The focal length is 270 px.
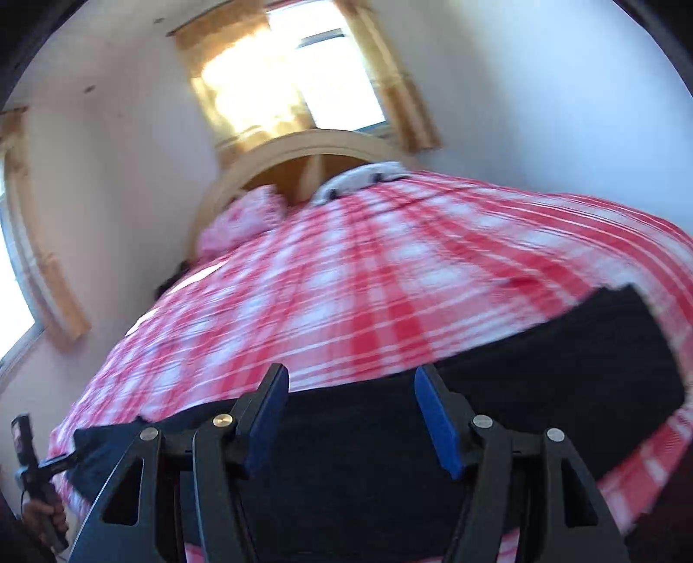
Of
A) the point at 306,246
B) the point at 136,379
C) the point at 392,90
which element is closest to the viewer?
the point at 136,379

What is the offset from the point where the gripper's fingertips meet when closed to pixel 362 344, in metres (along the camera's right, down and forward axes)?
(0.012, 0.012, 0.135)

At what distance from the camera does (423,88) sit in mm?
1502

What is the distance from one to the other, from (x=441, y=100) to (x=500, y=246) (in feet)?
6.202

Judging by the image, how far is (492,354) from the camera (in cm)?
18.6

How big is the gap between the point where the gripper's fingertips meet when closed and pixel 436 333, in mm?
132

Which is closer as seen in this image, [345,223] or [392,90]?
[345,223]

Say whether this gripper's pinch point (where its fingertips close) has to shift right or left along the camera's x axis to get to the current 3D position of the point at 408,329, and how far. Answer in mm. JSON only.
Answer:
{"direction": "right", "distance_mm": 56}

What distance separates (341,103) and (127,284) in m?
2.192

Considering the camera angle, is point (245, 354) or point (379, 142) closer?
point (245, 354)

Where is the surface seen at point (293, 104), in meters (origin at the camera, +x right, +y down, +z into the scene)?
(-0.407, -1.375, 1.530)

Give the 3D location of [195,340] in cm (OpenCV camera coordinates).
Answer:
(-29.2, 8.4, 44.1)

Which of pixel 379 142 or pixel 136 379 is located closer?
pixel 136 379

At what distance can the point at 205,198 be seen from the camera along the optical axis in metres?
1.578

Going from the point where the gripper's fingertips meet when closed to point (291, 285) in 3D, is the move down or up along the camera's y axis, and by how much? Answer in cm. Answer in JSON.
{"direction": "up", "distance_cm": 5.6}

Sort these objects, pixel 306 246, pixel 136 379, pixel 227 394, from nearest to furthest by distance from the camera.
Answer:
1. pixel 227 394
2. pixel 136 379
3. pixel 306 246

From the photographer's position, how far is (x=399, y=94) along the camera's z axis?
143.9 centimetres

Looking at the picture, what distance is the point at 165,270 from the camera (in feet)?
5.614

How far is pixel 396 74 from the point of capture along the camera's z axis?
1.348m

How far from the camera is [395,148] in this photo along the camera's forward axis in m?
1.631

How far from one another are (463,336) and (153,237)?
217.7cm

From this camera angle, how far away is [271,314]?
0.408m

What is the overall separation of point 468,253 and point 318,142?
161.9cm

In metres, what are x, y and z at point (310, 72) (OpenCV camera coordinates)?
(-0.290, -1.647, 1.446)

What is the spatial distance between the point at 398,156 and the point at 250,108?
115.0cm

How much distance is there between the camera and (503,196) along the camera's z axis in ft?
1.695

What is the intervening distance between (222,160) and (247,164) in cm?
27.8
